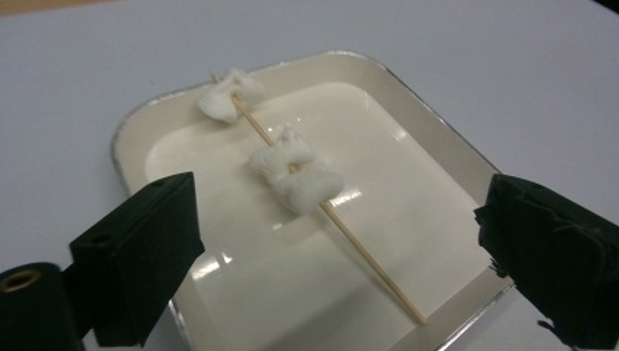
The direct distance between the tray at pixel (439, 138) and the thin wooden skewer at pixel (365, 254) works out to 77 millimetres.
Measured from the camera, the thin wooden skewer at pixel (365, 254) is 136 millimetres away.
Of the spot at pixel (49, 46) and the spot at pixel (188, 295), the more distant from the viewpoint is the spot at pixel (49, 46).
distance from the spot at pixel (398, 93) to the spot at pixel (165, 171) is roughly 132 millimetres
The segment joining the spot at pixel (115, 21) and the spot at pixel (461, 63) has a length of 246 millimetres.
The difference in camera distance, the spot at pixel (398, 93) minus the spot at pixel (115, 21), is -29 millimetres.
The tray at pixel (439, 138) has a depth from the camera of 170 millimetres.
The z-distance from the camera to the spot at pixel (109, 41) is 199 millimetres.
